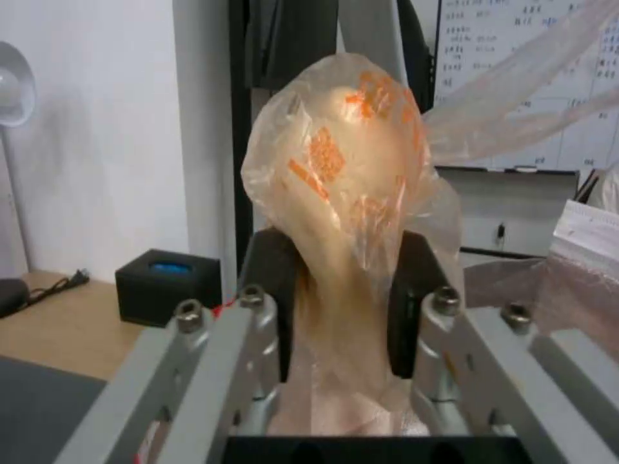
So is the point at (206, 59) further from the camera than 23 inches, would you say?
yes
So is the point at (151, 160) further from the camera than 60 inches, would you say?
no
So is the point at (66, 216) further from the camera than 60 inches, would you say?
no
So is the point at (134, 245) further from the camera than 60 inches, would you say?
no
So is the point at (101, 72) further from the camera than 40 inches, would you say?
no
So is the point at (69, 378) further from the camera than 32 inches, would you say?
no
